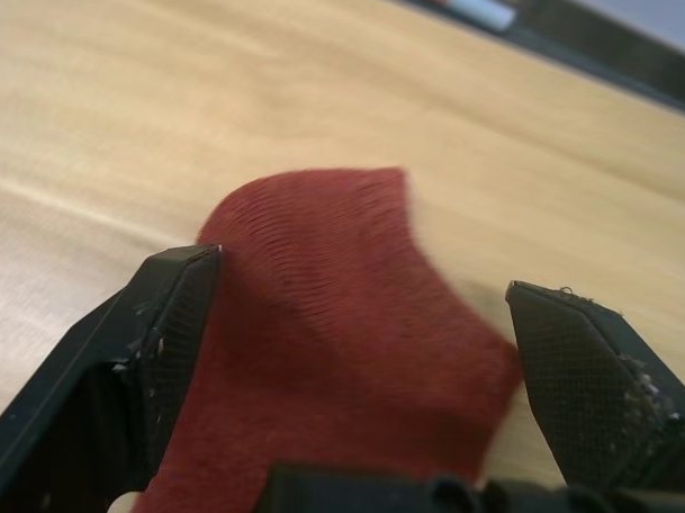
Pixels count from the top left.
Compare the depth of pixel (438,379) and pixel (529,221); which is closer to the camera?
Pixel (438,379)

In the actual world, pixel (485,365) is how far from pixel (438,379)?
~13 mm

Who is nearer to the camera, pixel (114,316) or pixel (543,399)?
Pixel (114,316)

Find the distance between pixel (485,365) and the camera.
~107 mm

Camera-to-pixel (330,407) range?
~98 mm

How far off is pixel (26,237) from whoever took this picture?
~109 mm

